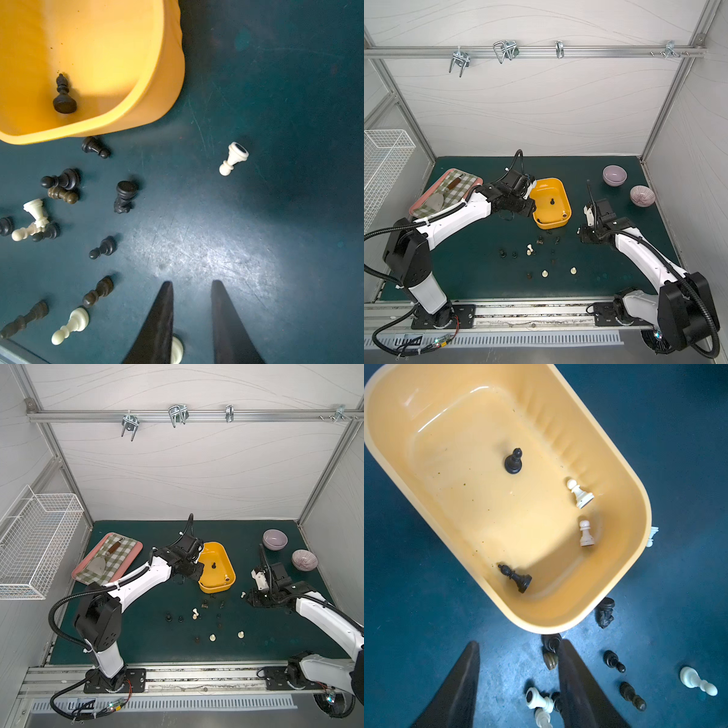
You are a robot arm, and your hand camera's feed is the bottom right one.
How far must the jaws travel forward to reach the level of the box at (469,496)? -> Roughly 5.8 inches
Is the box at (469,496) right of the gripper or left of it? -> Left
